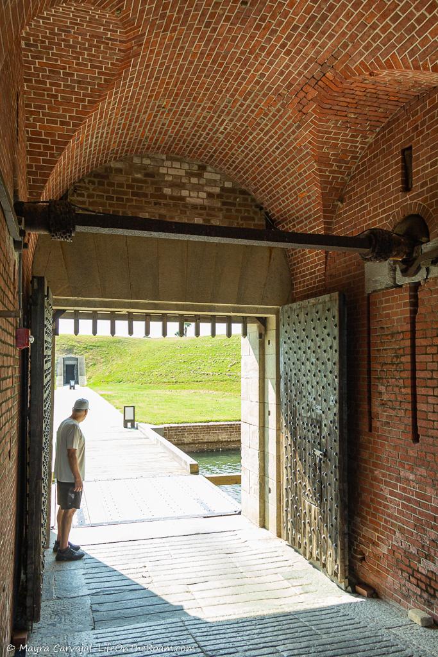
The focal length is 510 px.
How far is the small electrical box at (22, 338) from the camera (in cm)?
337.9
